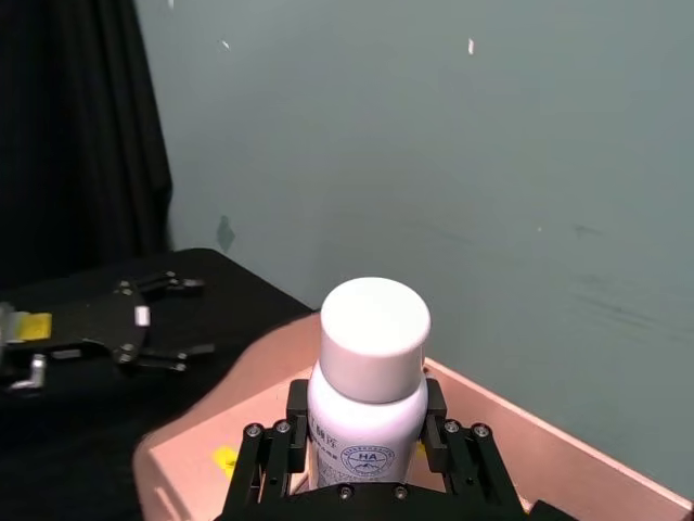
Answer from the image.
The point at [412, 197] has a depth from the camera of 47.9 centimeters.
Seen from the camera, the point at [267, 338] lies at a depth of 34.4 centimeters.
From the lens, the point at [669, 350] is about 33.3 centimeters away.
Between the point at [267, 338] and the point at [440, 198], the distance is 23.5 centimeters.
Of the point at [216, 359] and the point at [492, 127], the one sitting further away is the point at [216, 359].
Along the camera's viewing axis, the point at [234, 347] is 55.9 centimeters out.
From the look of it, the point at [440, 198] is 45.3 centimeters from the camera.
Measured in 3D, the distance from the point at [412, 197] to the point at [669, 350] is 27.1 centimeters.
